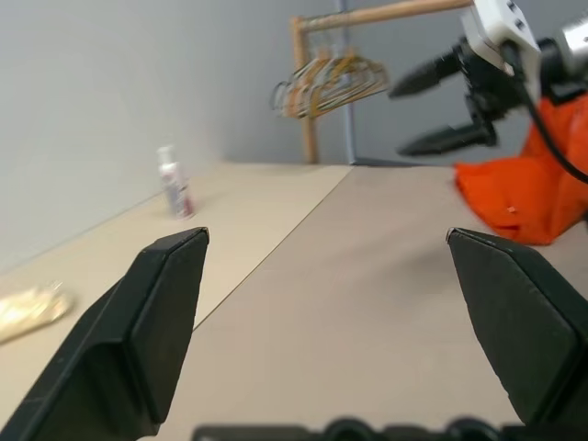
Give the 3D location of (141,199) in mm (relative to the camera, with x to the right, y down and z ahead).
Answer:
(-306, -43, 727)

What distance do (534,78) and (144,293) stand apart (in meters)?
0.315

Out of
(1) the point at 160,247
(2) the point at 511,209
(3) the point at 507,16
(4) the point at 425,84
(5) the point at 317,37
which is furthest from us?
(5) the point at 317,37

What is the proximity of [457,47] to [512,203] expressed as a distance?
1.007ft

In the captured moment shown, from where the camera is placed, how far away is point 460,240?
99 mm

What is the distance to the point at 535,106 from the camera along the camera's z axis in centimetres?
26.4

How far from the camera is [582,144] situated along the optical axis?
17.74 inches

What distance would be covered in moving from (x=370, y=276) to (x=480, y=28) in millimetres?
261

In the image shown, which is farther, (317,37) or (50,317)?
(317,37)

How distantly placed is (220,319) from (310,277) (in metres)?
0.115

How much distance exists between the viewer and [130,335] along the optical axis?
0.197ft

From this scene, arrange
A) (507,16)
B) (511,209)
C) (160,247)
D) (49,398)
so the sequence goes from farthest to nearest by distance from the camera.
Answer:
1. (511,209)
2. (507,16)
3. (160,247)
4. (49,398)

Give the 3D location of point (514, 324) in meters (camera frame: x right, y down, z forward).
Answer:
(0.045, 0.021, 0.073)

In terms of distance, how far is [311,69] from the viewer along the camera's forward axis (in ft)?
2.486

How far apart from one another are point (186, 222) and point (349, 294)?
13.91 inches

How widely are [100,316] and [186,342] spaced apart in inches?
1.02

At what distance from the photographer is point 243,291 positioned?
42.1cm

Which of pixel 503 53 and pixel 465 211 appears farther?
pixel 465 211

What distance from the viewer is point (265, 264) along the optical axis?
0.473 metres

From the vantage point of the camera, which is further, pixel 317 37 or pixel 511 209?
pixel 317 37

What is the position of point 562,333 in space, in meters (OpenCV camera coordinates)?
(0.046, 0.019, 0.061)

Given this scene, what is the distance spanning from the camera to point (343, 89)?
762 mm

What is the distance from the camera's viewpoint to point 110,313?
63mm
